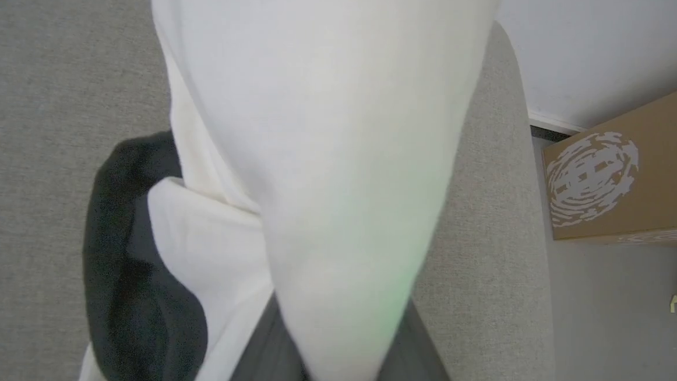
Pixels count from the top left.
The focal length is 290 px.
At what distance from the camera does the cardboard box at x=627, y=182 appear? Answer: Maybe 53 centimeters.
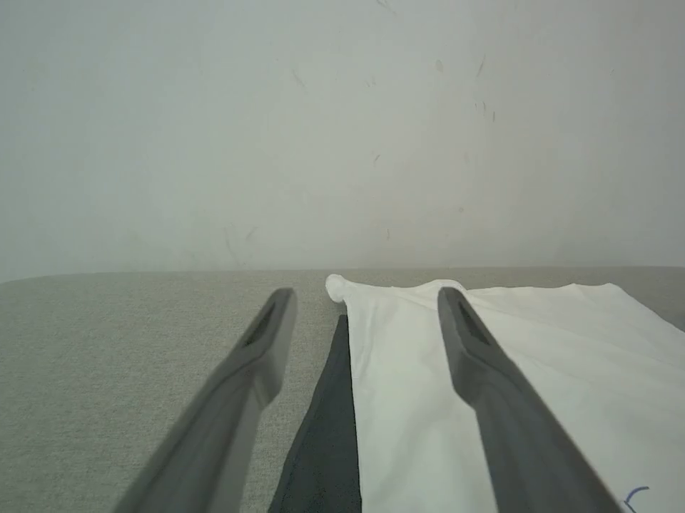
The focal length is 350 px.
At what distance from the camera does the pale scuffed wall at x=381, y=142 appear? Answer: Maybe 53 centimeters.
